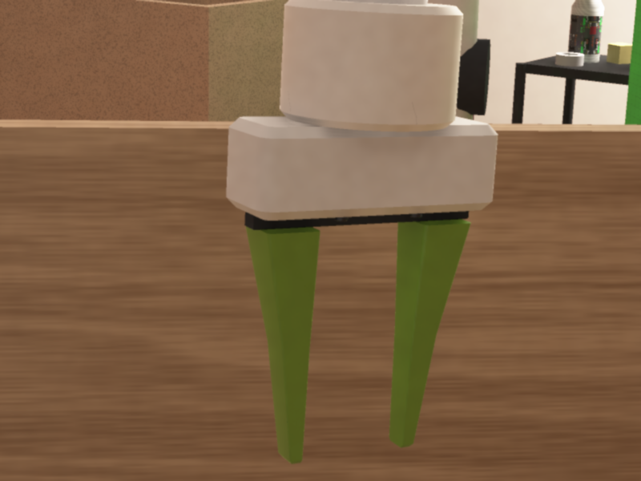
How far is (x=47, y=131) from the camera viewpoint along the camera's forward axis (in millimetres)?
658

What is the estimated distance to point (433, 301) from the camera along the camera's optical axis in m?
0.53

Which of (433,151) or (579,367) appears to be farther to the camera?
(579,367)

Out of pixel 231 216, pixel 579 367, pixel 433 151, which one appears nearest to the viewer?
pixel 433 151

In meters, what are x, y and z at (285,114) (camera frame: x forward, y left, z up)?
(0.493, 0.014, 0.049)

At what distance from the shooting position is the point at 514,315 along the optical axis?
71.3 cm

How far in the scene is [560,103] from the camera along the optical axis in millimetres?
4564

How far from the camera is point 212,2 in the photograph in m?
1.29

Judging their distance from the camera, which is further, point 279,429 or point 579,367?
point 579,367

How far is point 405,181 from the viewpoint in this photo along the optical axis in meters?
0.50

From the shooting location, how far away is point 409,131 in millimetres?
477

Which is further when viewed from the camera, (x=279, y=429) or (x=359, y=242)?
(x=359, y=242)

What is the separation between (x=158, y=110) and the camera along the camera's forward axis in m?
0.98

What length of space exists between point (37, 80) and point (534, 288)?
51.3 cm

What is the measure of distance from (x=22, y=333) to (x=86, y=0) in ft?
1.29

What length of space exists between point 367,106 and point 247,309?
250 mm

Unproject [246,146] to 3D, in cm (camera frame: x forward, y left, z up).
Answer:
(47.9, 2.8, 3.6)

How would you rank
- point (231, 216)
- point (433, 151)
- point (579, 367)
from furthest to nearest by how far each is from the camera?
point (579, 367) > point (231, 216) > point (433, 151)

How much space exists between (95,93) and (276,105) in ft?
0.48

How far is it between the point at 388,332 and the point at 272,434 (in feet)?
0.29

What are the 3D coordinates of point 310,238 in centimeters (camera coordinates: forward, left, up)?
(49.1, 0.4, 0.1)

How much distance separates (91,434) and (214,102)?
1.097ft

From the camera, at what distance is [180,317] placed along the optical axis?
2.274 feet
